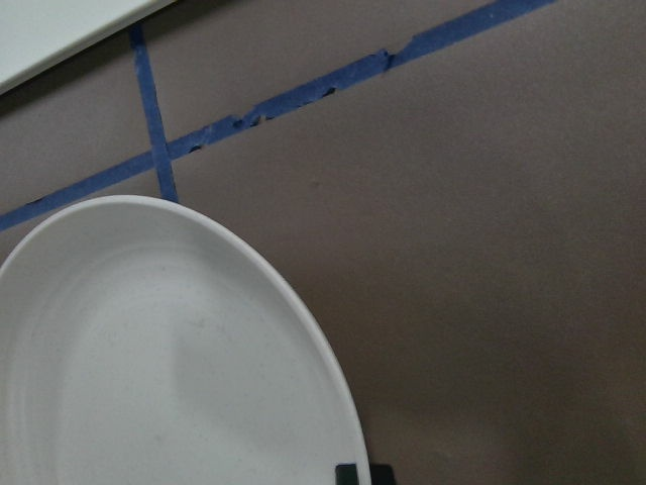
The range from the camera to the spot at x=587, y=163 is 17.2 cm.
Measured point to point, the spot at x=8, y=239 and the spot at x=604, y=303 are 31.8 cm apart.
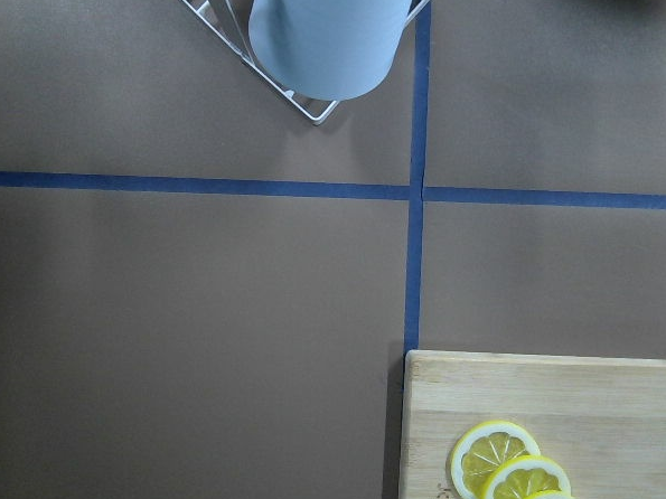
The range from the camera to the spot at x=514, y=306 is 35.4 cm.
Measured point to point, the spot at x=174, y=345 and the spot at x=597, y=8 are 36.4 cm apart.
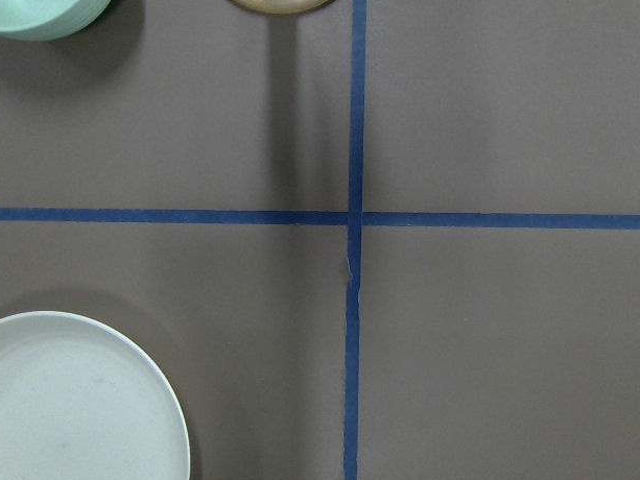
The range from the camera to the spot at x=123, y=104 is 36.0 cm.
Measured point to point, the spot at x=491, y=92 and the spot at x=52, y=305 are 35.8 cm apart.
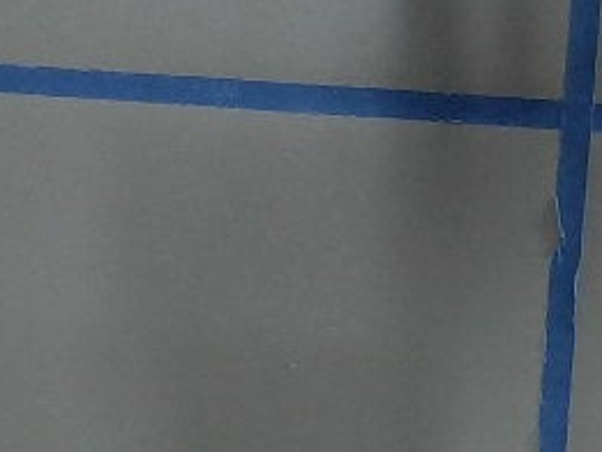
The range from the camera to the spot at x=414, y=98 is 35.8 cm.
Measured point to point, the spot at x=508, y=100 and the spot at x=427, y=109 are 2.7 cm apart.
